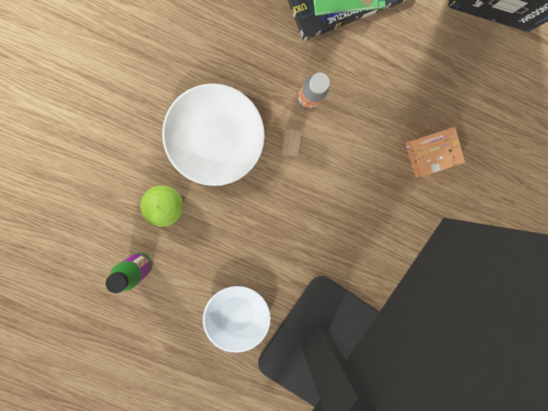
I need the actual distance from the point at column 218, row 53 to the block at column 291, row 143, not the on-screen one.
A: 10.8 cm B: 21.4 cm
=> B
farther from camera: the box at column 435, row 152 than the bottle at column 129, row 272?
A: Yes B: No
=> A
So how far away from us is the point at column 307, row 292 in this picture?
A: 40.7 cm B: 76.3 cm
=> B
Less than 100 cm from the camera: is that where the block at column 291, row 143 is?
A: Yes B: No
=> A
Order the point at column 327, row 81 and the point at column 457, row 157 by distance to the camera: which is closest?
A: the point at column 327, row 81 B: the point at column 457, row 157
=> A
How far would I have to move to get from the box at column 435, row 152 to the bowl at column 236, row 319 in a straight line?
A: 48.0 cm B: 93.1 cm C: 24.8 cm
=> A
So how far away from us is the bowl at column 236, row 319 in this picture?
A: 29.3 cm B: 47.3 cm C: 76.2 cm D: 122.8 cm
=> C
